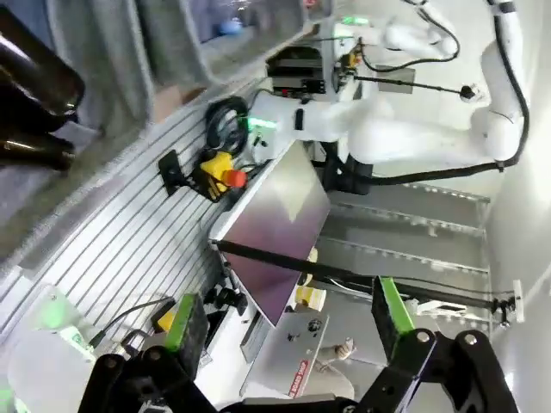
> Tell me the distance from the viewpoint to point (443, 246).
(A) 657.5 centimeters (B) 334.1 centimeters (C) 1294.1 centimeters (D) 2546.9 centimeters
B
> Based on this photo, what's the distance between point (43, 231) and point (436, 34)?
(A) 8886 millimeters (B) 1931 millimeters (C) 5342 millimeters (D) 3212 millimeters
B
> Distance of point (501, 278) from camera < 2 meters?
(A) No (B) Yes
A
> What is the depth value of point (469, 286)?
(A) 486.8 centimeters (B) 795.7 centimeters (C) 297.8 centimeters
C
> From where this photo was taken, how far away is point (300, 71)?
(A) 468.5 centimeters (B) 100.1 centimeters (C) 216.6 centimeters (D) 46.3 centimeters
C
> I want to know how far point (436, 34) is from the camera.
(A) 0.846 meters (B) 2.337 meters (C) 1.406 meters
C
